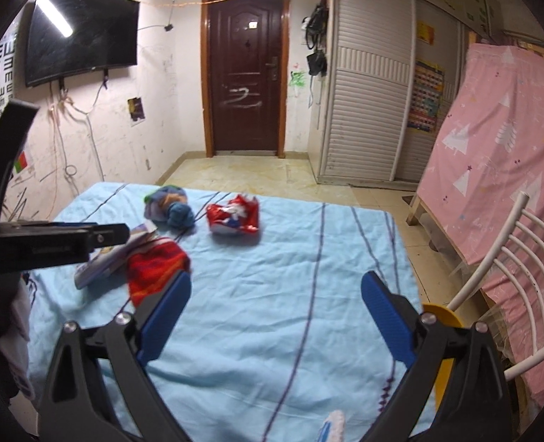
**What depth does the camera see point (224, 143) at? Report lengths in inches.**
92.7 inches

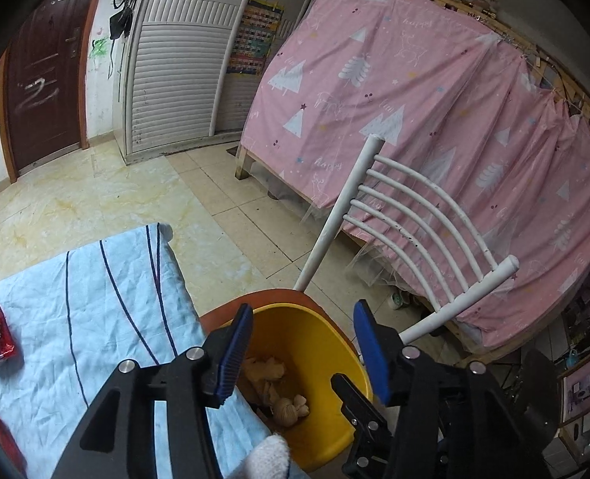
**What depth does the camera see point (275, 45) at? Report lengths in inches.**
60.7 inches

